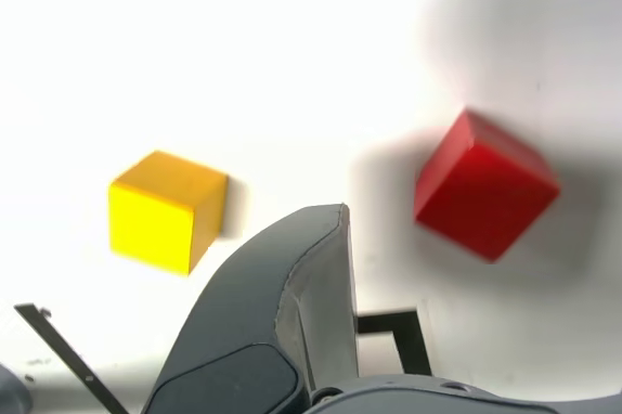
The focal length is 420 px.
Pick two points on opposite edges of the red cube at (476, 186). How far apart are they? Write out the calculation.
Real span: about 5.1 cm
Edge pixels: (431, 156), (531, 223)
Span in pixels = sqrt((531 - 431)^2 + (223 - 156)^2) = 120 px
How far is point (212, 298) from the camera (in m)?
0.089
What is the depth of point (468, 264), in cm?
22.5
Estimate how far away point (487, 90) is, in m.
0.175
